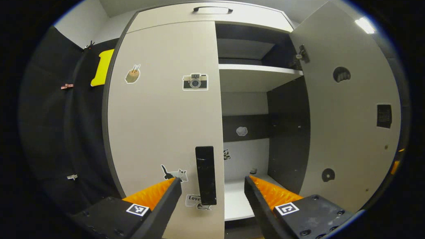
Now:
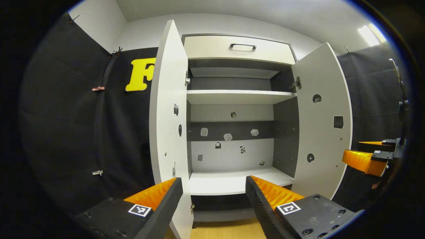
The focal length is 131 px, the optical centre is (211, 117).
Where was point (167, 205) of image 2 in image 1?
on the gripper
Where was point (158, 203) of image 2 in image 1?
on the gripper
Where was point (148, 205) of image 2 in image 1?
on the gripper
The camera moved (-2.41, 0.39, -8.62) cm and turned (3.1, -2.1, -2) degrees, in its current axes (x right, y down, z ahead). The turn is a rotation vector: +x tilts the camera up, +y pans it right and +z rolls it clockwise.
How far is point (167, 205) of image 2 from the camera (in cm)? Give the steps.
Same point in image 1: it moves with the camera, so can't triangulate
Estimated depth ≈ 8.5 cm
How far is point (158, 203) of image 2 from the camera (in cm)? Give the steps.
Same point in image 1: it moves with the camera, so can't triangulate
Estimated depth ≈ 8.2 cm
